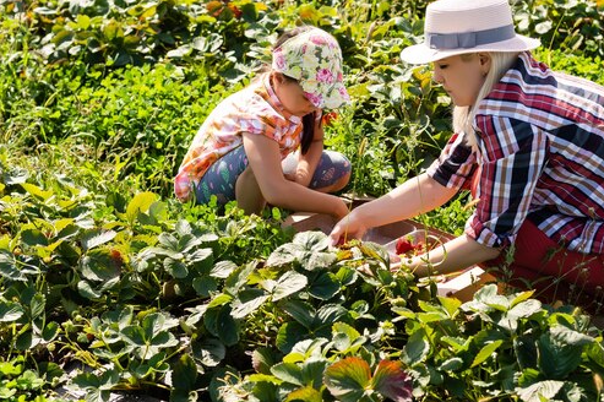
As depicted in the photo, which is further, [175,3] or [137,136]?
[175,3]

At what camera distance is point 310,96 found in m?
4.21

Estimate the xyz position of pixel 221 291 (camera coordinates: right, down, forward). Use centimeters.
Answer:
(-25, 27, 357)

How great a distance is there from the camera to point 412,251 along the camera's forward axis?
383cm

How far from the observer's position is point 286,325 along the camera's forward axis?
331 centimetres

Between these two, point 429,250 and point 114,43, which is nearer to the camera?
point 429,250

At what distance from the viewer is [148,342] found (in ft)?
10.8

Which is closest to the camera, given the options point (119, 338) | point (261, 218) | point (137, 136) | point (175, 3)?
point (119, 338)

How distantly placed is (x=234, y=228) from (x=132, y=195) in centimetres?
81

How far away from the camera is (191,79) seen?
5.34 meters

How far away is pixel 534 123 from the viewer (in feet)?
11.2

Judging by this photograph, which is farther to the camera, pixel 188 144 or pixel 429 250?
pixel 188 144

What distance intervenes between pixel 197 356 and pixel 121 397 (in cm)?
25

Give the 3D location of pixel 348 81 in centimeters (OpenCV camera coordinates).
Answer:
(21, -53, 515)

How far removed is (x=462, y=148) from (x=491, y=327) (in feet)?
2.95

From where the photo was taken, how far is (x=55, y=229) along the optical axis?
3626 mm

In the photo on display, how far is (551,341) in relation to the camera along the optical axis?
2990 mm

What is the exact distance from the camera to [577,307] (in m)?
3.43

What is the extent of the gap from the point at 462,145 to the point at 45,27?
274 cm

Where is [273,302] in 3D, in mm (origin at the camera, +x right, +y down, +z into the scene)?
(-82, 296, 3433)

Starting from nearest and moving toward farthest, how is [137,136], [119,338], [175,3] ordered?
[119,338]
[137,136]
[175,3]

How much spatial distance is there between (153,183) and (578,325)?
83.2 inches

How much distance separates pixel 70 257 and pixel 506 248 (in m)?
1.34
